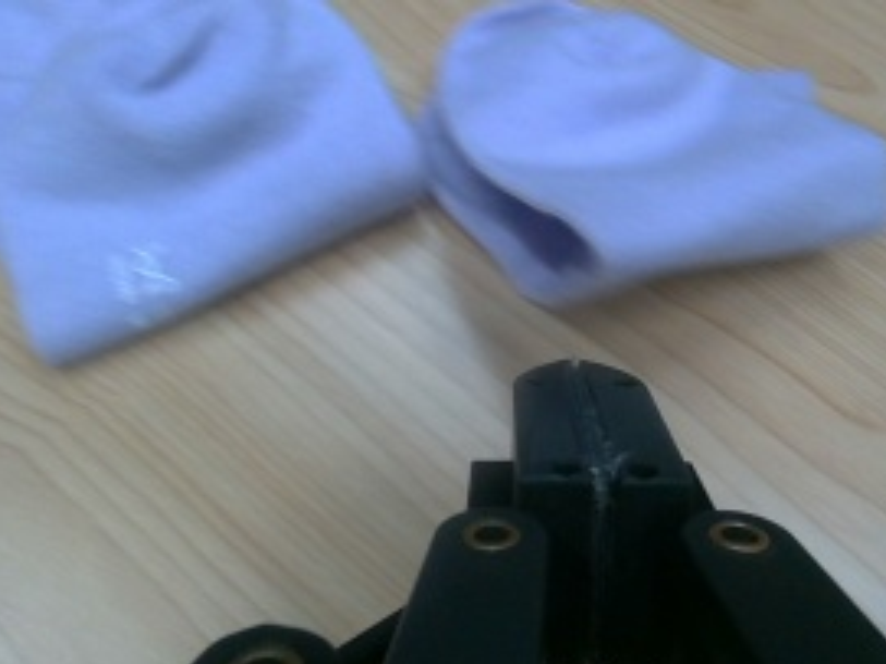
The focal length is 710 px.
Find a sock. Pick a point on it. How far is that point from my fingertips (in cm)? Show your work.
Where the fingertips would meet: at (558, 433), depth ≈ 11.2 cm
Sock: at (632, 161), depth ≈ 14.4 cm
Forward = object depth - fingertip depth = 14.4 - 11.2 = 3.2 cm
Right of the fingertips ≈ 1.8 cm
Down from the fingertips ≈ -5.3 cm
Total distance = sqrt(forward^2 + right^2 + down^2) = sqrt(3.2^2 + 1.8^2 + (-5.3)^2) = 6.4 cm
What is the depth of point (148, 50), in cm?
14.6
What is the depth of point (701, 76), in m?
0.164
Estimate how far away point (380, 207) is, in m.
0.155
